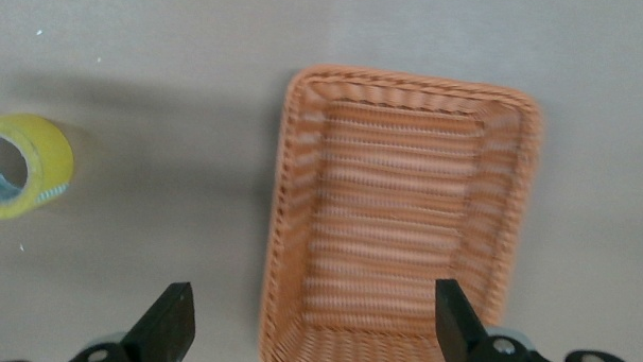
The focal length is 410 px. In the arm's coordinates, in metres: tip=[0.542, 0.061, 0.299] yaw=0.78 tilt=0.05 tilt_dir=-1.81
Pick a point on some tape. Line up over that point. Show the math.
Tape: pixel (36, 153)
Spot straight below the gripper: (341, 154)
Offset right in the image ~ -0.310 m
Offset up in the image ~ 0.011 m
Image right, in the arm's axes = (cos(yaw), sin(yaw)) = (cos(0.78), sin(0.78)) = (0.711, 0.703)
Image up, in the arm's axes = (-sin(yaw), cos(yaw)) = (-0.703, 0.711)
Move = offset right * image right + offset up * image up = -0.310 * (0.711, 0.703) + 0.011 * (-0.703, 0.711) = (-0.228, -0.210) m
New position = tip + move = (0.542, 0.061) + (-0.228, -0.210) = (0.314, -0.149) m
Distance to move = sqrt((-0.228)**2 + (-0.210)**2) = 0.310 m
Lined up already (within 0.02 m)? 0.310 >= 0.02, so no
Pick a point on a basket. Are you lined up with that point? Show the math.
Basket: pixel (404, 174)
Spot straight below the gripper: (341, 154)
Offset right in the image ~ 0.069 m
Offset up in the image ~ -0.022 m
Image right, in the arm's axes = (cos(yaw), sin(yaw)) = (cos(0.78), sin(0.78)) = (0.711, 0.703)
Image up, in the arm's axes = (-sin(yaw), cos(yaw)) = (-0.703, 0.711)
Move = offset right * image right + offset up * image up = 0.069 * (0.711, 0.703) + (-0.022) * (-0.703, 0.711) = (0.065, 0.033) m
New position = tip + move = (0.542, 0.061) + (0.065, 0.033) = (0.607, 0.094) m
Distance to move = sqrt(0.065**2 + 0.033**2) = 0.073 m
Lined up (within 0.02 m)? 0.073 >= 0.02, so no
